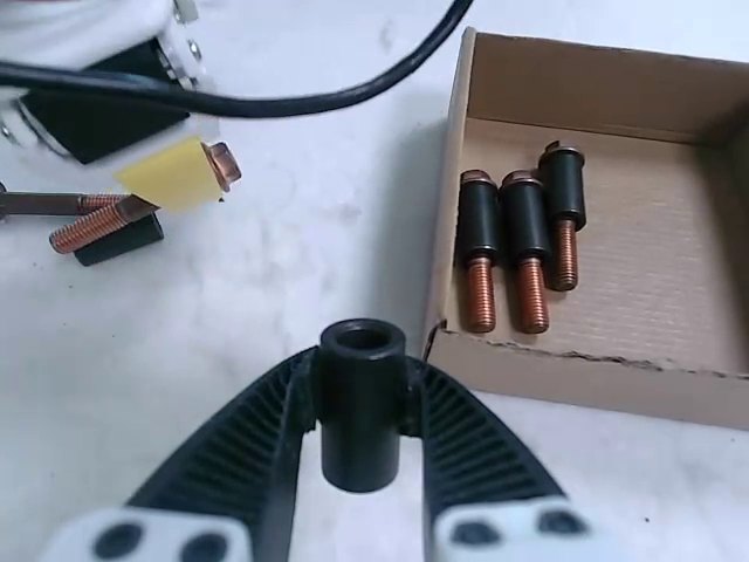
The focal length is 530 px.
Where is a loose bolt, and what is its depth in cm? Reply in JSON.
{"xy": [88, 227], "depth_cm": 20.8}
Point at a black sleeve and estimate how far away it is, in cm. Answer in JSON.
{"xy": [363, 397], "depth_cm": 11.7}
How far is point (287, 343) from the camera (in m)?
0.210
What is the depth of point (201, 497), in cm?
8.2
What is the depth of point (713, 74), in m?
0.234
